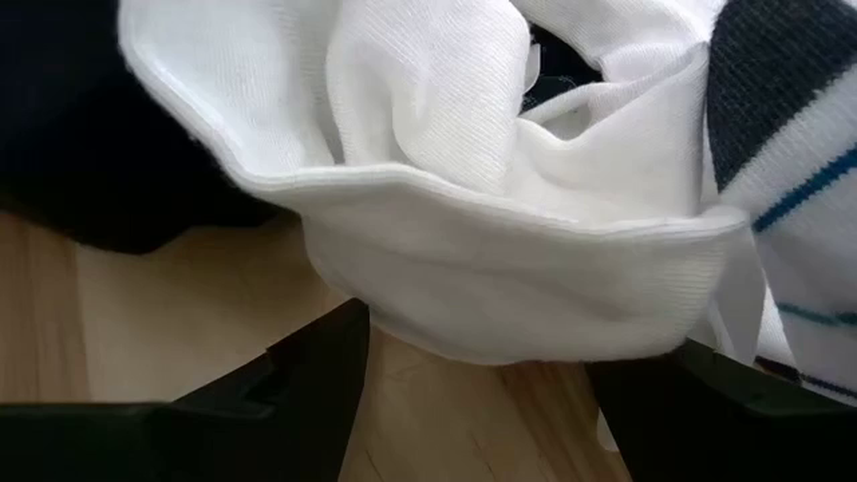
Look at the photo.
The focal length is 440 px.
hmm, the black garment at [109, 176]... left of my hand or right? left
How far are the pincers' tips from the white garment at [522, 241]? 2.0 in
